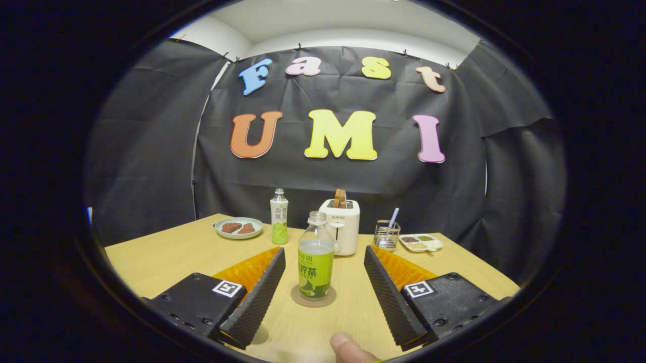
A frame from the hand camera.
Query: Next: point (233, 135) or point (362, 289), which is closer to the camera?
Result: Point (362, 289)
Query: Next: point (418, 121) or the round brown coaster @ (299, 302), which is closer to the camera?
Result: The round brown coaster @ (299, 302)
Query: Next: point (242, 183) or the small divided tray @ (420, 242), which is closer to the camera?
Result: The small divided tray @ (420, 242)
Query: Next: the white toaster @ (340, 224) or point (281, 167), which is closer to the camera?
Result: The white toaster @ (340, 224)
Query: Point (242, 183) is how far from point (418, 121)?
Result: Approximately 100.7 cm
Query: Distance of point (299, 208) from the lens?
Result: Approximately 75.5 cm
